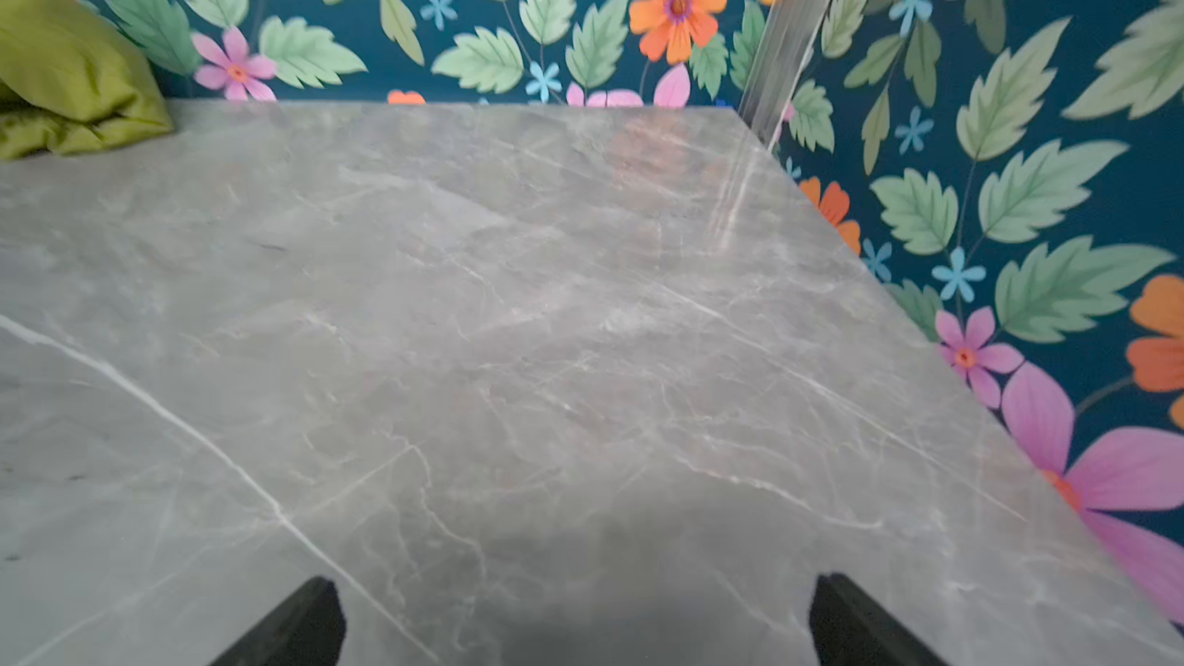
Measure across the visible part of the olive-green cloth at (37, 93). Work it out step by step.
True size ≈ 9.9 cm
Endpoints: (13, 157), (73, 0)
Apparent size = √((73 - 13)² + (157 - 0)²) = 168 px
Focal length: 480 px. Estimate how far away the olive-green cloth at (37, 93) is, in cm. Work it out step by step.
Depth = focal length · true size / apparent size = 480 · 9.9 / 168 = 28.3 cm
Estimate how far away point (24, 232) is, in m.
0.257
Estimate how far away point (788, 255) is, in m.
0.313
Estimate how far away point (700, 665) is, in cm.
15.7
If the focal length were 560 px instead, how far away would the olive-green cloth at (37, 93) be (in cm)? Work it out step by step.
Depth = focal length · true size / apparent size = 560 · 9.9 / 168 = 33.0 cm
